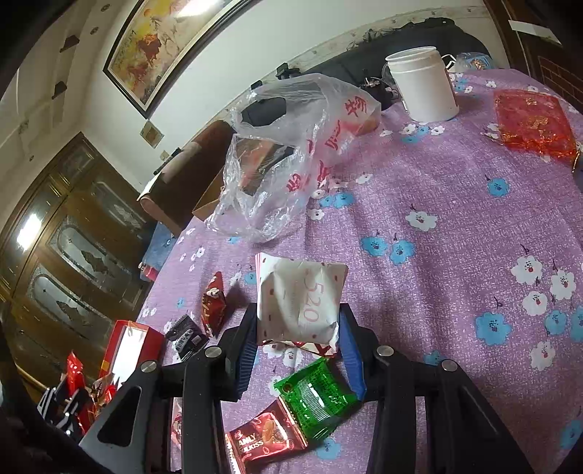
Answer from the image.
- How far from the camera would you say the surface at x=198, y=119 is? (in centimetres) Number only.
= 167.2
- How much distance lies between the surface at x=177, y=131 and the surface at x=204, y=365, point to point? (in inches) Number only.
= 97.2
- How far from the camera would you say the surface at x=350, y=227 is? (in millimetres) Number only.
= 205
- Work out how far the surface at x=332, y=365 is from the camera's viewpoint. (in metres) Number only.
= 0.140
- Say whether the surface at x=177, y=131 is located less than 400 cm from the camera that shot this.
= yep
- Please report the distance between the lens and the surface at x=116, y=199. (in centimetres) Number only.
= 240.2
